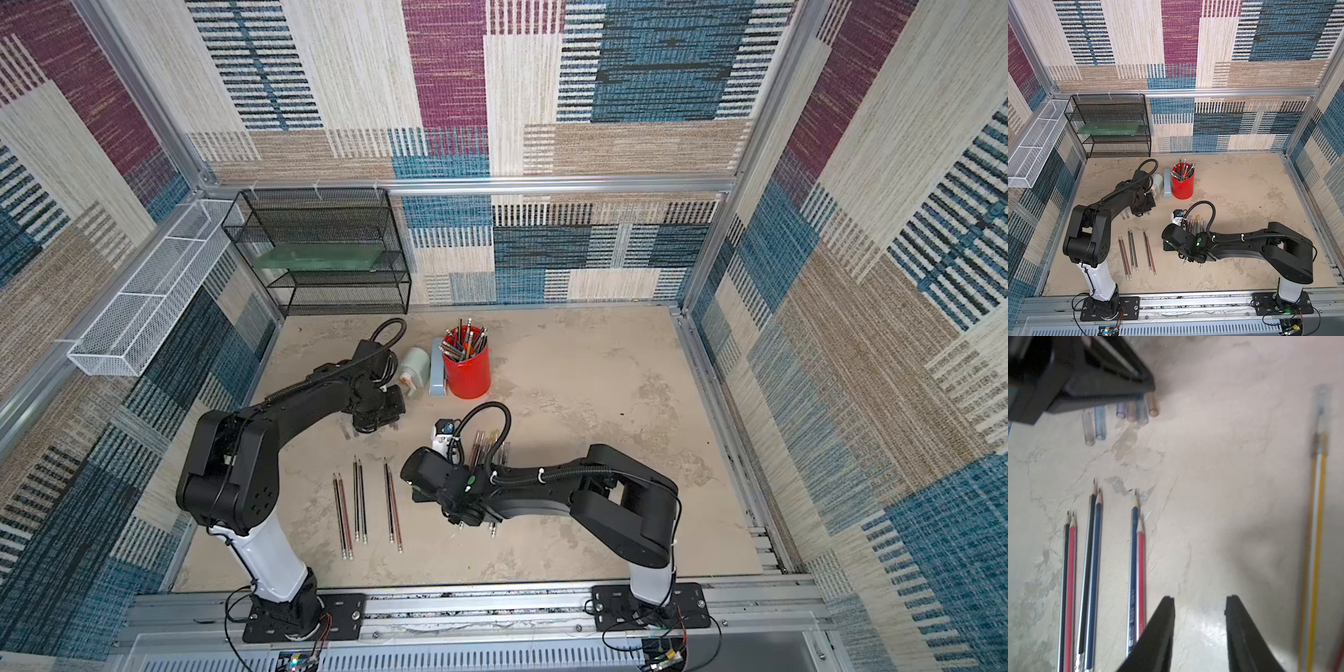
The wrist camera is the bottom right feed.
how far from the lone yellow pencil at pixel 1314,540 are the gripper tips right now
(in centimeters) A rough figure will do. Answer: Measured at the fingertips, my distance to the lone yellow pencil at pixel 1314,540 is 8 cm.
